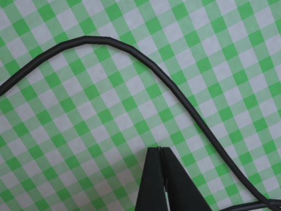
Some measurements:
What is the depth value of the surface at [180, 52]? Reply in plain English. 12.6 centimetres or so.
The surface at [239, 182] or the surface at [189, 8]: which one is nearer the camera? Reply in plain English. The surface at [189, 8] sits closer.
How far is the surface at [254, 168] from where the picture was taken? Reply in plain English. Depth: 14.2 centimetres.
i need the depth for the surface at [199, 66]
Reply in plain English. Estimated at 12.8 centimetres.
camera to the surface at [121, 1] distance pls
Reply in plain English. 12.0 centimetres from the camera.
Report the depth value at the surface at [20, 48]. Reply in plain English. Somewhere near 12.4 centimetres.
